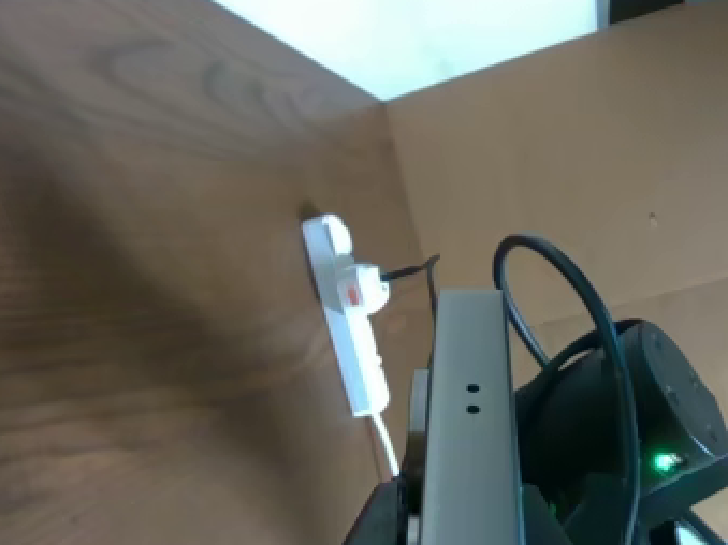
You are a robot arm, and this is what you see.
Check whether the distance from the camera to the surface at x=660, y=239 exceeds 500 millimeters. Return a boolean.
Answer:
True
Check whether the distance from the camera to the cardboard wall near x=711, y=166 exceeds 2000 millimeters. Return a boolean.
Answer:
False
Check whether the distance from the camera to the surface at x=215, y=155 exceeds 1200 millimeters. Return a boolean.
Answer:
False
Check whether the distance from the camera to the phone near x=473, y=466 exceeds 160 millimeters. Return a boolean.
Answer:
False
